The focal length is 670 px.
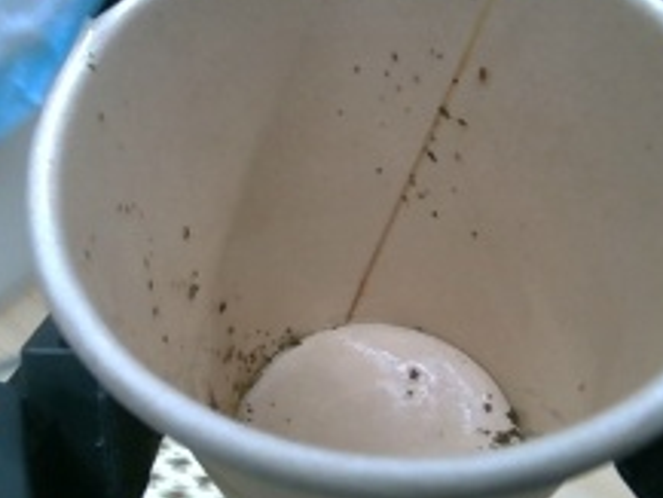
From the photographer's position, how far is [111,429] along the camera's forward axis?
7.2cm

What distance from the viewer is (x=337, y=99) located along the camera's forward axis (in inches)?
4.27

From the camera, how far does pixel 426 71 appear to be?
101 millimetres

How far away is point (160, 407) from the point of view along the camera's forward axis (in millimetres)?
49

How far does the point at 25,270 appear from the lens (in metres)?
0.40

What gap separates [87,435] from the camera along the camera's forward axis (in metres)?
0.07

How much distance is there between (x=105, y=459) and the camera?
0.239 ft

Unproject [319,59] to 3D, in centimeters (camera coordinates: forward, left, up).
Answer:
(10.0, 0.2, 2.9)

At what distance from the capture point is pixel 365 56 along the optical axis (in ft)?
0.33

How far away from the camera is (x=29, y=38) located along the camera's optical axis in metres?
0.29
